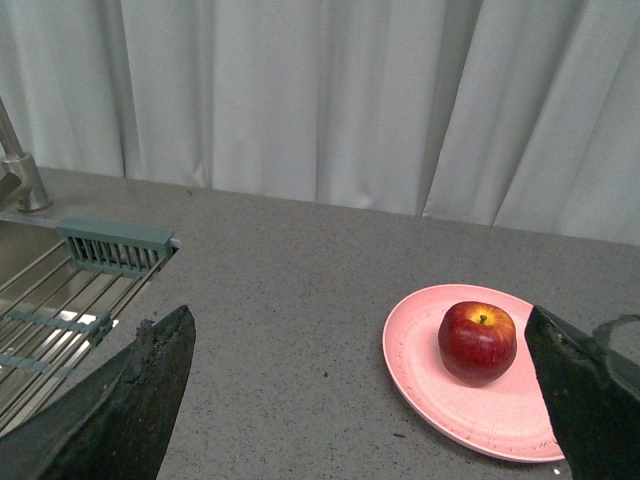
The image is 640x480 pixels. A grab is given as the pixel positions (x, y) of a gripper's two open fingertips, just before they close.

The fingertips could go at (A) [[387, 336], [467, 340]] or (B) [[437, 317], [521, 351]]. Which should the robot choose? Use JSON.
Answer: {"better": "B", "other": "finger_hits_object"}

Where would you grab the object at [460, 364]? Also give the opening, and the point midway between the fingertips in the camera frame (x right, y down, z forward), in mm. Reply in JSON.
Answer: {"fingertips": [[434, 324], [521, 359]], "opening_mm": 90, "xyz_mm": [163, 99, 412]}

